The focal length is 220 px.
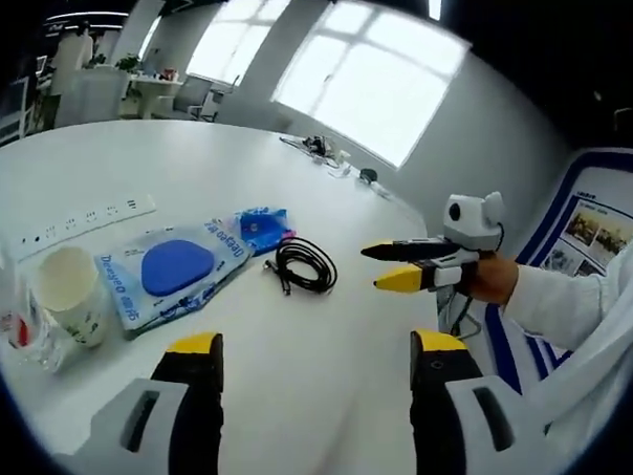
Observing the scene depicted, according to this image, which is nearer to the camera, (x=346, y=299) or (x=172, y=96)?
(x=346, y=299)

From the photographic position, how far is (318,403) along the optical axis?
0.197 meters

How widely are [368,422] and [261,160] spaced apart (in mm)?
790

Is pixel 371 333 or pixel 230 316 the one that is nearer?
pixel 230 316

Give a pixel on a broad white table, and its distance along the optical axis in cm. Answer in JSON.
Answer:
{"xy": [290, 408], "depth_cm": 17.9}

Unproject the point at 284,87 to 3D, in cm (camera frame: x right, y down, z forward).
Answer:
(-38.4, -179.6, 219.4)

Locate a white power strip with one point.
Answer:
(81,220)

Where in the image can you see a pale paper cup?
(72,294)

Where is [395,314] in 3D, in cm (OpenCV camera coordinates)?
(15.7, 15.2, 40.1)

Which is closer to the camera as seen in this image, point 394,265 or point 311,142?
point 394,265

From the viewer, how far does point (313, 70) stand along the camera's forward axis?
2002mm

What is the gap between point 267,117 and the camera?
237.5 centimetres

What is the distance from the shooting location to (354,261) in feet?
1.615

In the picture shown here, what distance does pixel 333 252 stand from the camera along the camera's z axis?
48.0 cm

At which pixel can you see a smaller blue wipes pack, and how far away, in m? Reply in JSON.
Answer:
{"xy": [260, 224], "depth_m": 0.394}

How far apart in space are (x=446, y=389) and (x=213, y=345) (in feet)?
0.335

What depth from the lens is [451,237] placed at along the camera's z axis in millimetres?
264

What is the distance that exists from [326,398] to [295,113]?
2.589 m

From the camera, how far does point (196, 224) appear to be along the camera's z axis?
1.018 ft

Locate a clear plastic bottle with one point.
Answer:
(12, 330)

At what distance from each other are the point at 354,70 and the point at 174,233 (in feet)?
7.996

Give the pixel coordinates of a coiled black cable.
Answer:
(307, 265)

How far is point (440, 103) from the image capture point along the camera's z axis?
5.193 ft
